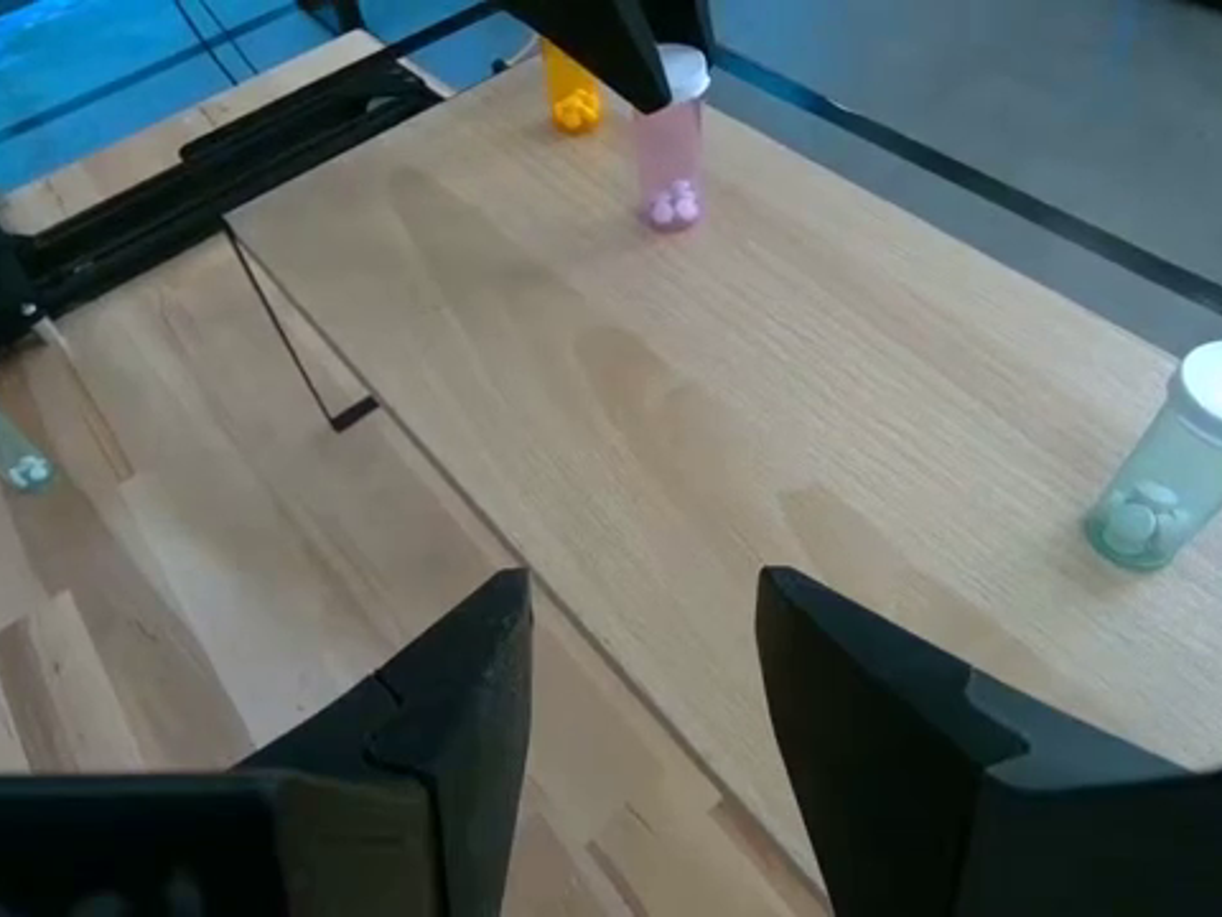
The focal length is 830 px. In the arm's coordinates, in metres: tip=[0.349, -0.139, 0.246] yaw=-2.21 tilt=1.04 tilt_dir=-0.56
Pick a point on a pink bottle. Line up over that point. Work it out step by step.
Pink bottle: pixel (668, 131)
Going straight down, the gripper lands at: (685, 826)
Gap right in the picture ≈ 0.013 m (measured parallel to the ground, though from here the point appears left of the landing spot)
Gap up in the picture ≈ 0.225 m
Picture right, in the arm's axes = (cos(yaw), sin(yaw)) = (cos(-2.21), sin(-2.21)) = (-0.597, -0.803)
Picture up, in the arm's axes = (-sin(yaw), cos(yaw)) = (0.803, -0.597)
Move = gap right × picture right + gap up × picture up = 0.013 × (-0.597, -0.803) + 0.225 × (0.803, -0.597) = (0.173, -0.145) m
Goal = tip + move = (0.349, -0.139) + (0.173, -0.145) = (0.522, -0.284) m
Distance to move = √(0.173² + (-0.145)²) = 0.226 m
Lined up before the move (within 0.02 m)? 0.226 ≥ 0.02, so no
